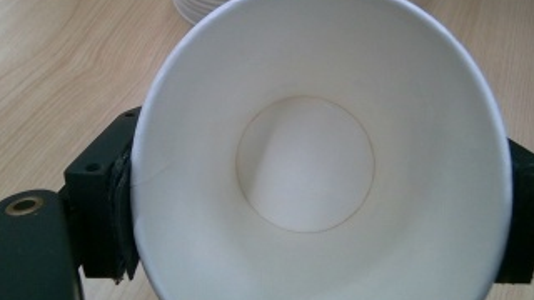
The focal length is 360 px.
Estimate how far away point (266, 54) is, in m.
0.090
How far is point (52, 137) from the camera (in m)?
0.203
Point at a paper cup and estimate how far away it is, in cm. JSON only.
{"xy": [317, 172], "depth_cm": 11.5}
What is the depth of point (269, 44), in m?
0.088
